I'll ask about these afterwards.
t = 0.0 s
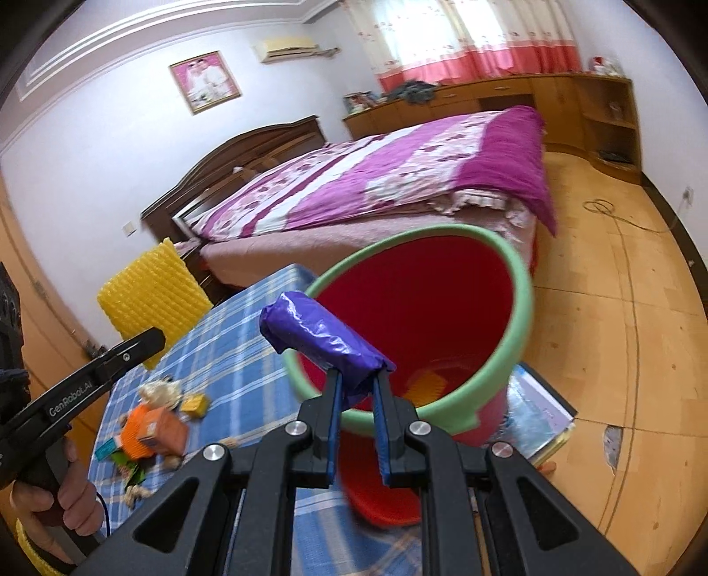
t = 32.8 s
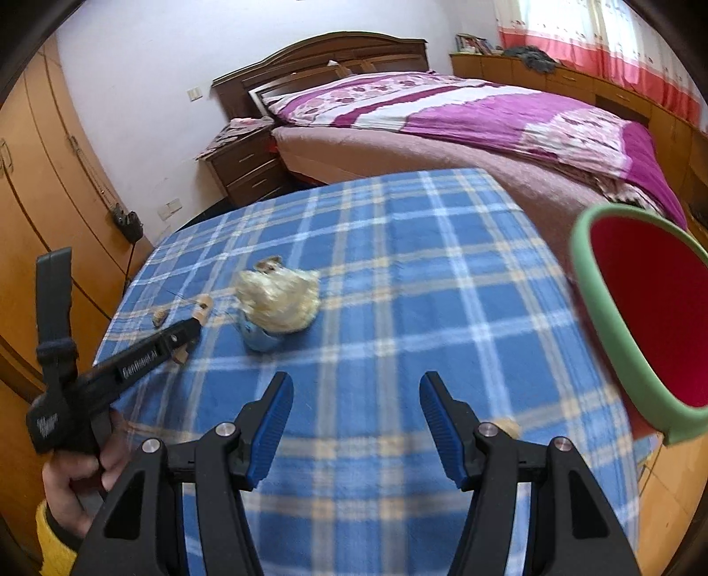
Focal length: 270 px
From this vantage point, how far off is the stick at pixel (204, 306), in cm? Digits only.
25.4

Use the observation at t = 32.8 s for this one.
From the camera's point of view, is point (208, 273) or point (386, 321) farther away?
point (208, 273)

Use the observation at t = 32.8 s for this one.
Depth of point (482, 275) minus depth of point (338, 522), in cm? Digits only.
8.6

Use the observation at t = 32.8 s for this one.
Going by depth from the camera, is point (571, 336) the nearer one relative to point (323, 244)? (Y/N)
Y

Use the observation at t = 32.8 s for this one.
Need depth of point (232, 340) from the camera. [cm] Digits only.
21.5

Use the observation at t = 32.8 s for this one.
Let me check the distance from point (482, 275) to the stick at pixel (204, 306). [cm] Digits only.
26.7

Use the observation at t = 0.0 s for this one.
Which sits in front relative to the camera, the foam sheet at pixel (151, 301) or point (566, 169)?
foam sheet at pixel (151, 301)

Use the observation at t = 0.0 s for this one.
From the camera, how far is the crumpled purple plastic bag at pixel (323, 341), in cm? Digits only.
12.4

